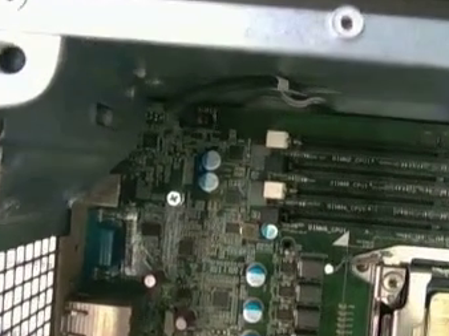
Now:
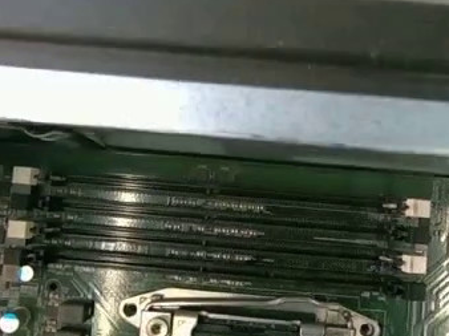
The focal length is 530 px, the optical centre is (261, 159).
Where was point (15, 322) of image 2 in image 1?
[261, 276]
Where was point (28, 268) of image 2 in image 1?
[273, 227]
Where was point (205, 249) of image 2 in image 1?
[432, 208]
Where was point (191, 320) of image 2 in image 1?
[424, 275]
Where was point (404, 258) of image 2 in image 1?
out of view
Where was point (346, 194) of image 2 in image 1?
out of view
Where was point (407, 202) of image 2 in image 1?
out of view
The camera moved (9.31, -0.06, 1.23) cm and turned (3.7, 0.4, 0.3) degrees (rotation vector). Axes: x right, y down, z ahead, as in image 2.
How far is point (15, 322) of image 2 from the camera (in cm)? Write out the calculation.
Same point in image 1: (261, 276)
Lens distortion: small
Corrected for the turn = (261, 276) rotated by (-3.7, -0.4, -0.3) degrees = (258, 312)
Disparity in x = 258 - 15 = 243 px
Pixels from centre = 258 - 261 = -3 px
Depth = (focal length × move right - pixels from centre × move ahead) / disparity = (530 × 9.31 - (-3) × 1.23) / 243 = (4934.3 - (-3.69)) / 243 = 4937.99 / 243 = 20.3 cm
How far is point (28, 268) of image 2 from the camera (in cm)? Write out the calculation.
Same point in image 1: (273, 227)
Lens distortion: small
Corrected for the turn = (273, 227) rotated by (-3.7, -0.4, -0.3) degrees = (270, 262)
Disparity in x = 270 - 28 = 242 px
Pixels from centre = 270 - 261 = 9 px
Depth = (focal length × move right - pixels from centre × move ahead) / disparity = (530 × 9.31 - 9 × 1.23) / 242 = (4934.3 - 11.07) / 242 = 4923.23 / 242 = 20.3 cm
